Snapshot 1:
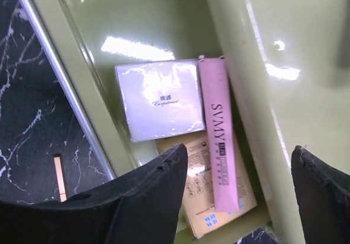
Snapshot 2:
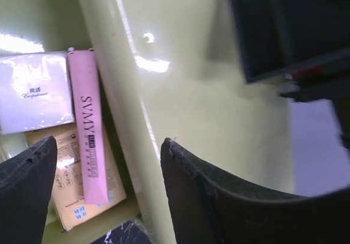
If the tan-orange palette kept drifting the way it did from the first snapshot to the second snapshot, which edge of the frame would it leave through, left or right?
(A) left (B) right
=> A
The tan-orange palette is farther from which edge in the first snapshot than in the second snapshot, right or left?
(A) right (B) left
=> B
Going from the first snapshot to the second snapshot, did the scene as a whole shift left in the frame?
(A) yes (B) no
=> A
